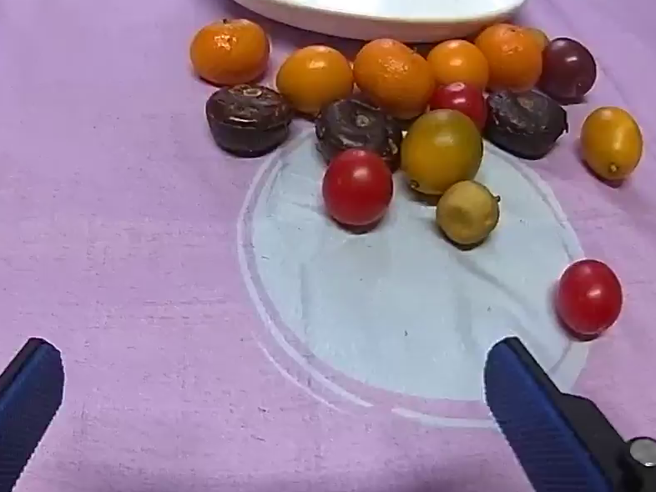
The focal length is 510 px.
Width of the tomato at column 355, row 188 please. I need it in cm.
It measures about 3 cm.
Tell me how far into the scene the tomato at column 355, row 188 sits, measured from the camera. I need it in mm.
That's 204 mm.
